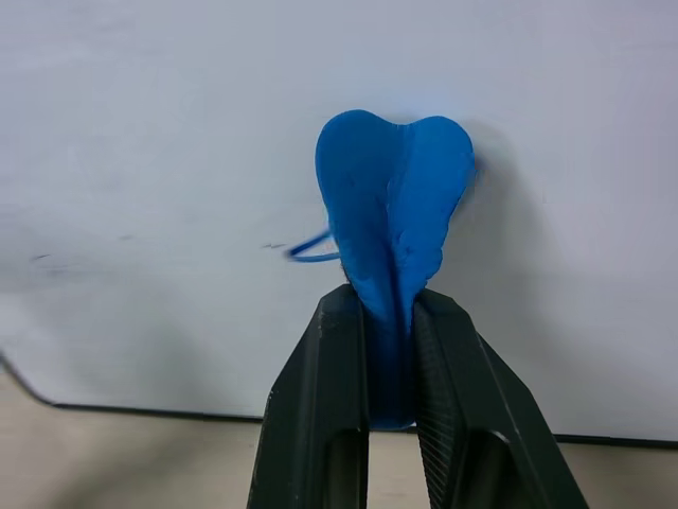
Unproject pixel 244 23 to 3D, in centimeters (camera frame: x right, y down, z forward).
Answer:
(-2.1, -5.4, 9.7)

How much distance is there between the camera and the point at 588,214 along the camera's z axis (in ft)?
0.35

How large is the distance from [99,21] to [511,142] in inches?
4.13

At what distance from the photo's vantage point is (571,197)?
0.346 feet

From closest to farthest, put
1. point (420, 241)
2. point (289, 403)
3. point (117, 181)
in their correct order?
point (289, 403) < point (420, 241) < point (117, 181)

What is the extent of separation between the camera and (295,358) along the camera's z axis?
70 mm

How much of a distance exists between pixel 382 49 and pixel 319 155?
0.102 ft

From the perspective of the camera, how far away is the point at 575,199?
0.346 ft

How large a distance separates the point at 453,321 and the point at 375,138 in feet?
0.15

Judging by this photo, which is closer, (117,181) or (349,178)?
(349,178)

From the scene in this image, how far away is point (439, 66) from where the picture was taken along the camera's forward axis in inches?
3.89

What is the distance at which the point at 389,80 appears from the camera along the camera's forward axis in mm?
102

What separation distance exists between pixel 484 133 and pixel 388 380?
0.210 feet

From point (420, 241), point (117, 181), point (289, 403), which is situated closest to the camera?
point (289, 403)

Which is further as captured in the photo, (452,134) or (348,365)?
(452,134)

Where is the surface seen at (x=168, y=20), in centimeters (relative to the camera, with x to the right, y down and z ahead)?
(-3.9, -5.6, 9.9)

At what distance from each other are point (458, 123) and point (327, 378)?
0.07m

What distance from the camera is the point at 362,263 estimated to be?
0.08 meters

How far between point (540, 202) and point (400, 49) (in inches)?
2.05

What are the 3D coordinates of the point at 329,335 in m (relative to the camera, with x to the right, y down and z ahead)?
(-0.001, 0.014, 0.071)

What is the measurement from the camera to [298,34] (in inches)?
3.85

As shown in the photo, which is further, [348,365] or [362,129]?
[362,129]

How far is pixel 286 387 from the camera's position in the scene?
66 millimetres
